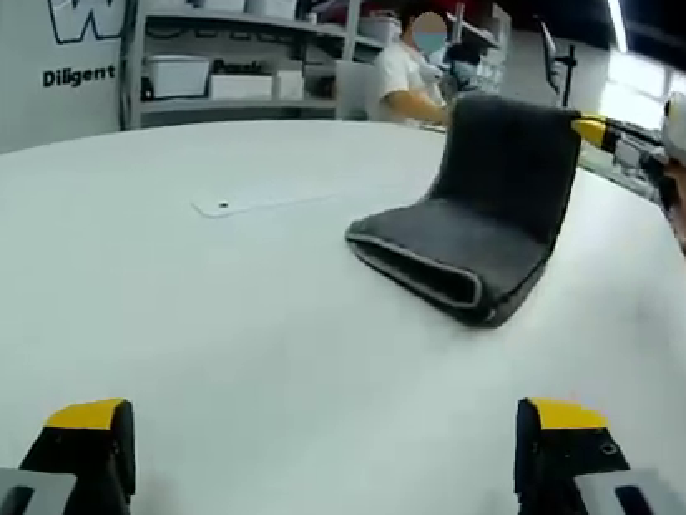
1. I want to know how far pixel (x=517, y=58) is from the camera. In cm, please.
481
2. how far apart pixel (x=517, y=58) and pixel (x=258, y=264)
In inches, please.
254
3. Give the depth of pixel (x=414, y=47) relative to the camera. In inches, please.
58
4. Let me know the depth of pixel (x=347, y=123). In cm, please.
118
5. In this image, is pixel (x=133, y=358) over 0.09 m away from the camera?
yes
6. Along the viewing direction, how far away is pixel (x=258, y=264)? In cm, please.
30
